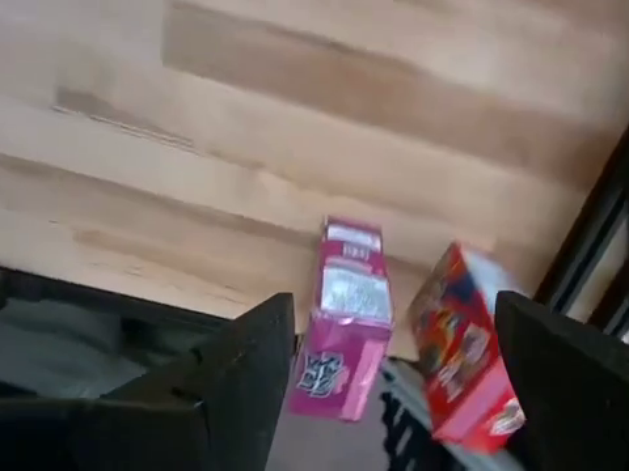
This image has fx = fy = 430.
What's the z-distance of the surface at (x=509, y=296) from the camera?
~9.7 cm.
If I'm looking through this camera, how far away is the surface at (x=11, y=244)?
~34.6 cm.
Please report the distance between the lens and the surface at (x=599, y=225).
~27.9 cm.
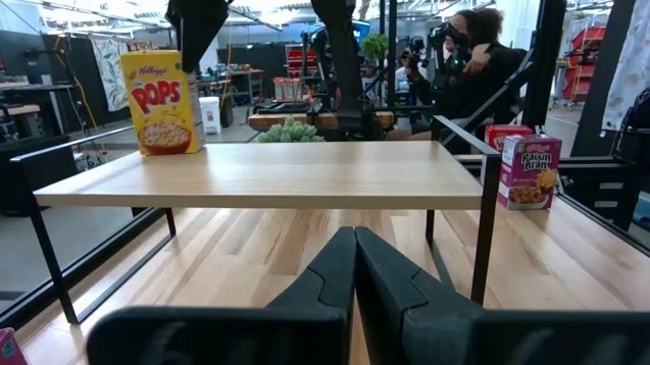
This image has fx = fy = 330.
What's the z-distance of the surface at (x=272, y=284) from the camera?
~40.5 cm.
If I'm looking through this camera, how far away is the surface at (x=566, y=183)?
~71.5 cm.
Please report the distance between the lens and the surface at (x=510, y=96).
~68.9 cm.
